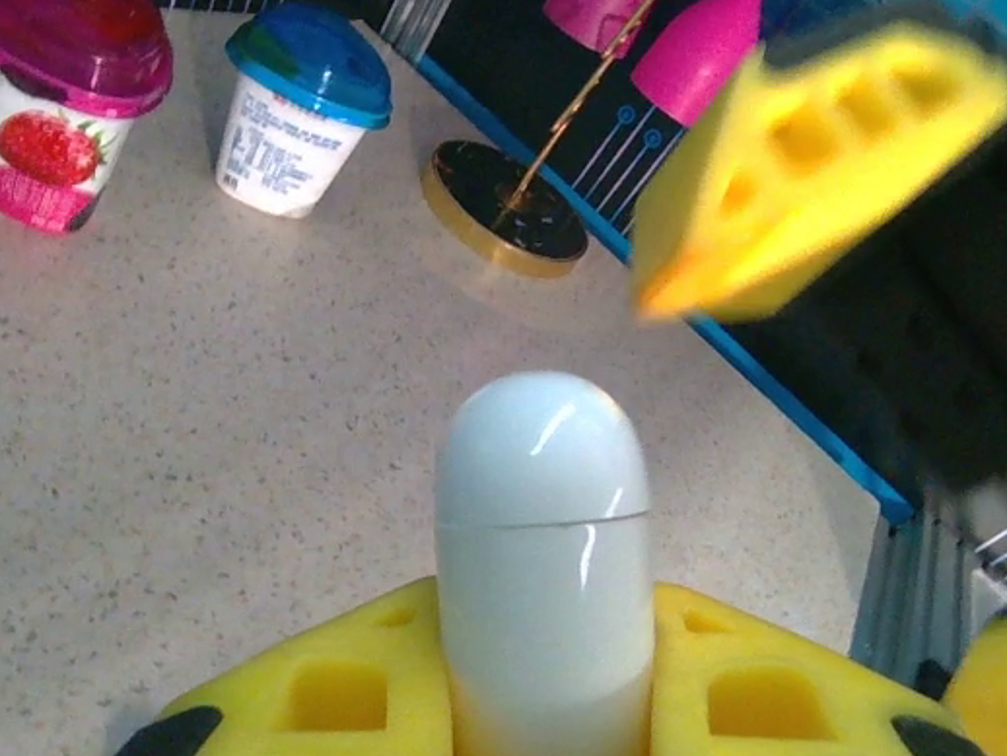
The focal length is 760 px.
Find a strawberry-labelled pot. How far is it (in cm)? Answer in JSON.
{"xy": [61, 49], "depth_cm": 32.5}
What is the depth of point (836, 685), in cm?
6.6
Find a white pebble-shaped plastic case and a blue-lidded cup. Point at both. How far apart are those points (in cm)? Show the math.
White pebble-shaped plastic case: at (539, 482), depth ~ 6.5 cm
Blue-lidded cup: at (315, 82), depth ~ 43.1 cm
Difference in the image plane ~ 21.1 cm
Depth difference = 43.1 - 6.5 = 36.6 cm
Total distance = sqrt(difference in the image plane**2 + depth difference**2) = sqrt(21.1**2 + 36.6**2) = 42.2 cm
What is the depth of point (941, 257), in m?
0.149
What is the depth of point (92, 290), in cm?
37.7
